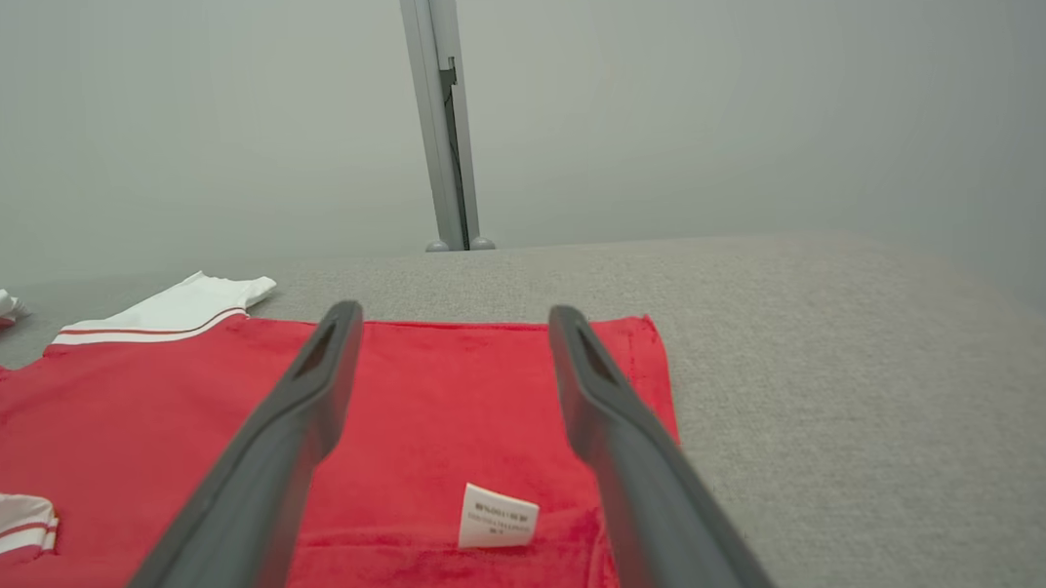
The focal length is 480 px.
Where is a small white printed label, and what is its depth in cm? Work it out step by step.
Pixel: (500, 517)
Edge pixels: (462, 515), (534, 525)
Span in the image = sqrt((534 - 462)**2 + (525 - 515)**2) = 73 px
Real span ~ 2.6 cm
Depth = focal length * real span / span in the image = 480 * 2.6 / 73 = 17.1 cm
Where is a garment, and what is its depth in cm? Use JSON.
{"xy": [97, 429], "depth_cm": 27.1}
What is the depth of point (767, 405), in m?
0.232
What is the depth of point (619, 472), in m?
0.072
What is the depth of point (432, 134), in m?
0.668
